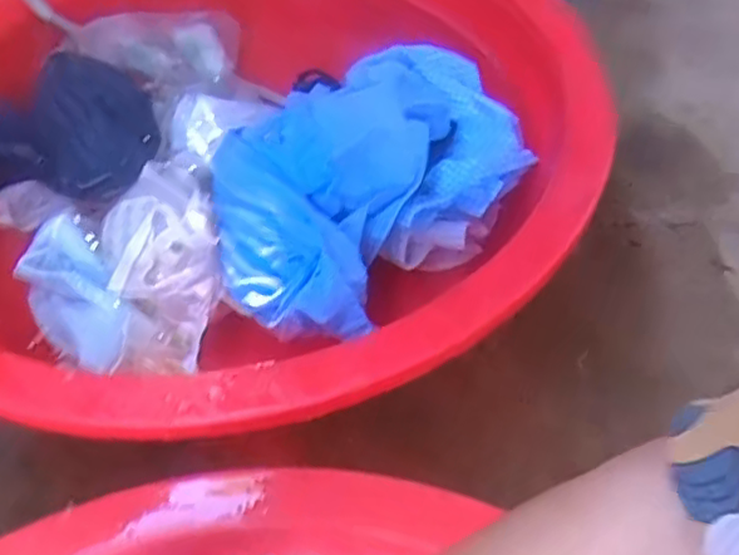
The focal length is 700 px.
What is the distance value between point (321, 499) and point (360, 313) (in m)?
0.19

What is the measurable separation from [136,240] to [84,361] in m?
0.12

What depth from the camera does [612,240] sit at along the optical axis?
2.551 feet

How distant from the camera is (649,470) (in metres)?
0.27

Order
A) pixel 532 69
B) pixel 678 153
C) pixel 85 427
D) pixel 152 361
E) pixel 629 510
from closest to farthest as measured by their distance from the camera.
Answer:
1. pixel 629 510
2. pixel 85 427
3. pixel 152 361
4. pixel 532 69
5. pixel 678 153

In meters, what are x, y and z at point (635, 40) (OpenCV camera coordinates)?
(0.429, -0.381, 1.136)

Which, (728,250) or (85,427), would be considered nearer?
(85,427)

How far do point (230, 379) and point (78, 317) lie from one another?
7.25 inches

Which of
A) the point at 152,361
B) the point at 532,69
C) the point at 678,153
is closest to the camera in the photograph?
the point at 152,361

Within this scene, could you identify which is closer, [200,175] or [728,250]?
[200,175]

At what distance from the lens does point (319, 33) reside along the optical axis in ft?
3.23

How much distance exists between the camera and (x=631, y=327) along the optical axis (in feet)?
2.31

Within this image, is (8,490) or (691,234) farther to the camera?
(691,234)

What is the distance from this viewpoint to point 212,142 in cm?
71.5

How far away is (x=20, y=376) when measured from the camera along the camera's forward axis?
48.9 cm

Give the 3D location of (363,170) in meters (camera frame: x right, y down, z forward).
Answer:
(-0.006, -0.101, 0.662)

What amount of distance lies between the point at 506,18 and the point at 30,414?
641 millimetres

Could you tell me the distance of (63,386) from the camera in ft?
1.58

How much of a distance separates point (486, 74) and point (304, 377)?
51.4 centimetres

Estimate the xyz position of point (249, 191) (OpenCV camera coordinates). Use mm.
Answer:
(-110, -78, 642)

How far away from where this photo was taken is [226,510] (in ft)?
1.43

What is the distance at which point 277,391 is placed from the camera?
482mm

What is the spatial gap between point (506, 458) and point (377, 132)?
0.32 m
